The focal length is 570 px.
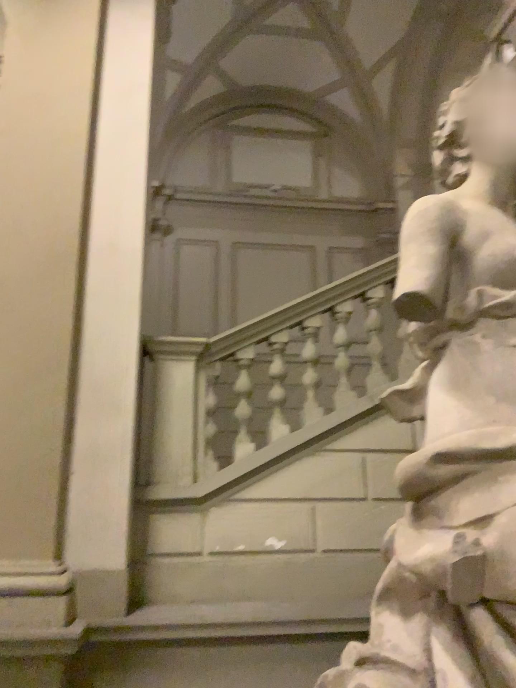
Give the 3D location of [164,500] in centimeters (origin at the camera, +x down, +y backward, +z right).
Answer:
(97, -340, -55)

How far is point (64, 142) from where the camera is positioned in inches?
134

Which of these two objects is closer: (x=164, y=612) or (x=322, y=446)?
(x=164, y=612)

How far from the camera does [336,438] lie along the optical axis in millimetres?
3641

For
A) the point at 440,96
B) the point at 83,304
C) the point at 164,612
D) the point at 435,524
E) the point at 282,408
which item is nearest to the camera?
the point at 435,524

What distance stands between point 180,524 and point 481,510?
208cm

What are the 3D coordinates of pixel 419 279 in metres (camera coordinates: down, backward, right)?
(-0.22, -2.21, 0.62)

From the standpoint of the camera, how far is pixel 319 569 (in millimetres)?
3414

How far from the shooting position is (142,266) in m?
3.60

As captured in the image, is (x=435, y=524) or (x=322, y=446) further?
(x=322, y=446)

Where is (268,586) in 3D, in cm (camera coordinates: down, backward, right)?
(145, -333, 7)

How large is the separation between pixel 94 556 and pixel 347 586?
58.1 inches

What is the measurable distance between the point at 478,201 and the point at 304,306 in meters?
1.61

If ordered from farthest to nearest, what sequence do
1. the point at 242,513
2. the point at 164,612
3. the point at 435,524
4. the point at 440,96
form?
the point at 242,513 > the point at 164,612 > the point at 440,96 > the point at 435,524

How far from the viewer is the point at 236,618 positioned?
2.95 m

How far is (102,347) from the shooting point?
3.24 m

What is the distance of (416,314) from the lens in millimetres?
2270

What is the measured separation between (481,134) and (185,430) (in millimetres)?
2310

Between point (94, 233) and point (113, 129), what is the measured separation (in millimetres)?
744

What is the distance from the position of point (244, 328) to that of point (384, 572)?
6.89ft

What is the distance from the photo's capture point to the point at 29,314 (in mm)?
3102

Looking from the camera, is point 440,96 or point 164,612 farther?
point 164,612

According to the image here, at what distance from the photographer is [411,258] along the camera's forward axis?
7.58ft
